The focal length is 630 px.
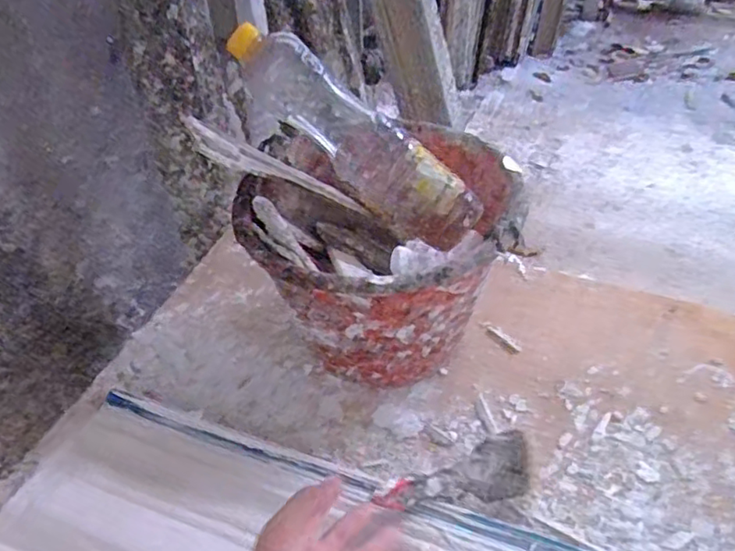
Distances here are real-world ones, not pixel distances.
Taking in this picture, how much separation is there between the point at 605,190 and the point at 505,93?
2.289ft

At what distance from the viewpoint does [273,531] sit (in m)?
0.373

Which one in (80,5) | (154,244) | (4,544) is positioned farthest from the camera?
(154,244)

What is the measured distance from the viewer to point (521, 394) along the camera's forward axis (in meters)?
0.680

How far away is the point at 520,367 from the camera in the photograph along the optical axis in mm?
708

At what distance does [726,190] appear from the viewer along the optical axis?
2.218m

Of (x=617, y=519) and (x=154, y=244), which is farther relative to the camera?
(x=154, y=244)

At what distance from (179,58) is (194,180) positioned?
19.1cm

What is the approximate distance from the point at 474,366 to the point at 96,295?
2.139 ft

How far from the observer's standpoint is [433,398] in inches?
26.63

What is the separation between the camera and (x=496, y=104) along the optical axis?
8.789 feet

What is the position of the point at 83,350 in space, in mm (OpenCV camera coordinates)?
(-457, 120, 1008)

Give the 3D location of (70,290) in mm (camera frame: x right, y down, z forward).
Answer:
(-457, 23, 962)

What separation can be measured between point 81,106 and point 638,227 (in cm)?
177.8

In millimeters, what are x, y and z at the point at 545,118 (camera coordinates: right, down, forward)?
(746, -661, 2626)

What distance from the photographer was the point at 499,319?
758 millimetres

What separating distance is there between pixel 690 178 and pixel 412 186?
2.065 m

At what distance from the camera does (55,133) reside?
860mm

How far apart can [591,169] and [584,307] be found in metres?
1.774

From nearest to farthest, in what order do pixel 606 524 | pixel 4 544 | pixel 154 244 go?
pixel 4 544, pixel 606 524, pixel 154 244

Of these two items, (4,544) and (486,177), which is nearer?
(4,544)

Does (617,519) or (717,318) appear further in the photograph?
(717,318)

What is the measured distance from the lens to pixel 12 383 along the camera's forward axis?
0.878 meters
